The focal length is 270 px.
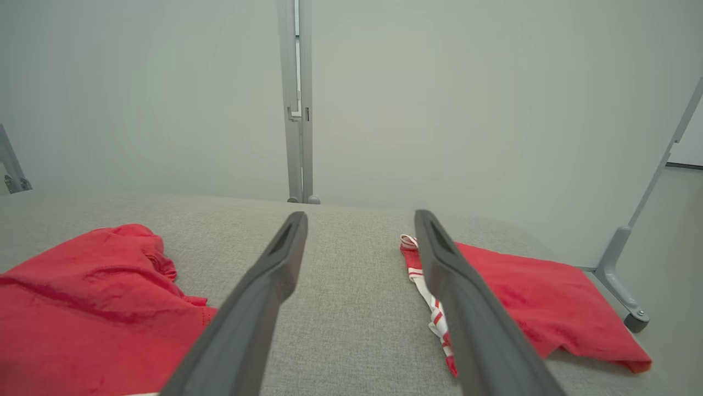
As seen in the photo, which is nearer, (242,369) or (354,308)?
(242,369)

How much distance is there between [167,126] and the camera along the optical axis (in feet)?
2.522

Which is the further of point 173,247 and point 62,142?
point 62,142

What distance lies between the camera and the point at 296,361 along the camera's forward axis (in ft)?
0.762

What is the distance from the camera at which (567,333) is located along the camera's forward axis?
0.244 m

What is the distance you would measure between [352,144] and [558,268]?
546mm

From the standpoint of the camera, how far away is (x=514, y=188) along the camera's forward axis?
777 mm

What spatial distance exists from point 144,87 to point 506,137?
0.990 meters

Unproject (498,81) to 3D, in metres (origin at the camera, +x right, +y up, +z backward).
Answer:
(0.363, 0.288, -0.662)

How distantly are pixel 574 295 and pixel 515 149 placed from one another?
544 mm

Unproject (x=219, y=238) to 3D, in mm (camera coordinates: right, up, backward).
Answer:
(-187, -58, -382)

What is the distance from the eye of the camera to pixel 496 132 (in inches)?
28.17

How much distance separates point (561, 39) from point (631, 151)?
37.6 centimetres

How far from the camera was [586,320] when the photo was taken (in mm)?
256

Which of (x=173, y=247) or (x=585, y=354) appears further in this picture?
(x=173, y=247)

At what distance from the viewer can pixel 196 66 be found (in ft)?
2.265

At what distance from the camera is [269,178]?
0.817 m
